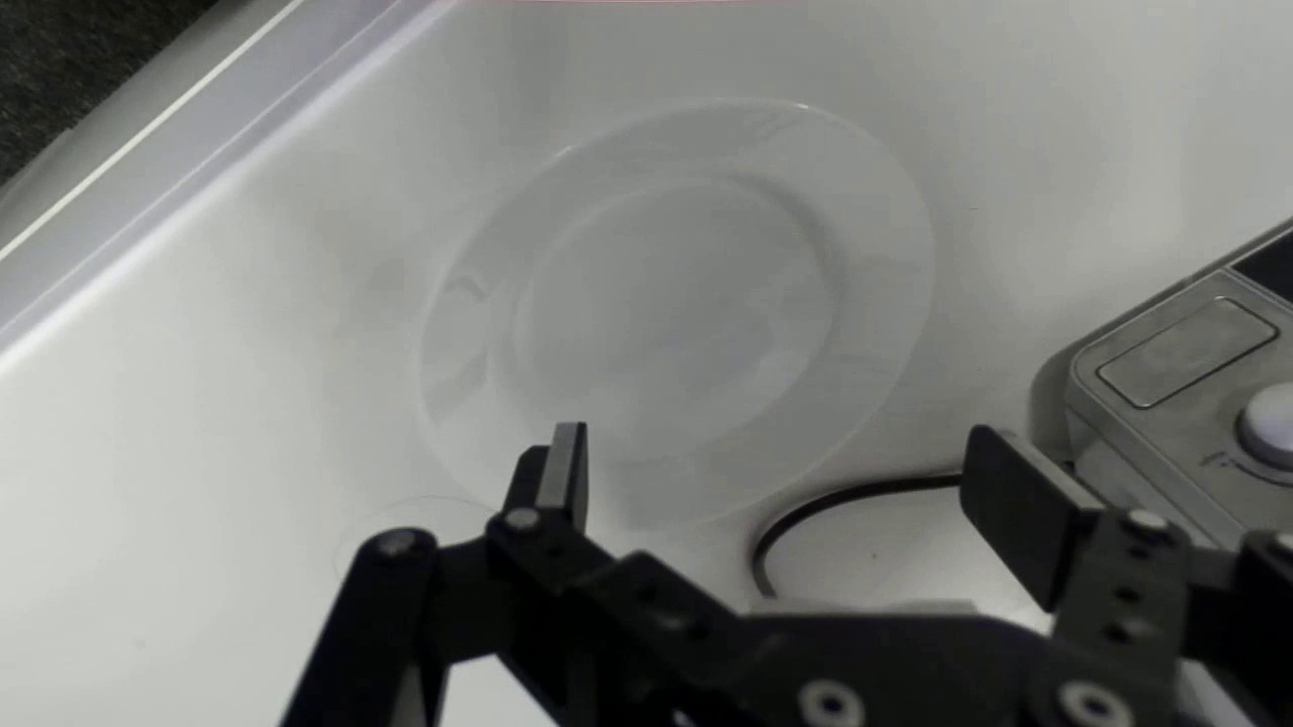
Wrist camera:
Operator: So how far away from us is the plate located at x=673, y=303 in this picture?
Robot: 248 mm from the camera.
Operator: So how far away from us is the counter located at x=1020, y=132 in this picture?
Robot: 242 mm from the camera.
Operator: So how far away from us is the microwave located at x=1182, y=365 in this picture?
Robot: 287 mm from the camera.
Operator: Grasp planning: width of the plate located at x=673, y=303?
Robot: About 199 mm across.
